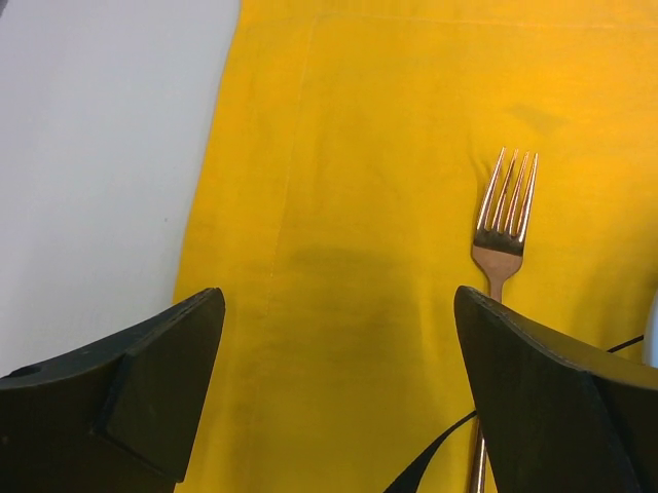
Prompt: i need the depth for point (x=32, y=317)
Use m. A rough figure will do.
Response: 0.18 meters

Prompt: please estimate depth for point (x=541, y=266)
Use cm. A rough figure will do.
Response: 19 centimeters

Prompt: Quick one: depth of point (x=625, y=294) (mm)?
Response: 180 millimeters

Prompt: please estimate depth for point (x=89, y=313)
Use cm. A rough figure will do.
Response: 18 centimeters

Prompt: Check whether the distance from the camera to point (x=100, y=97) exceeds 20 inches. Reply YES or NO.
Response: NO

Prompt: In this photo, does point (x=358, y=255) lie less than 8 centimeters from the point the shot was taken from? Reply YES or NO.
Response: NO

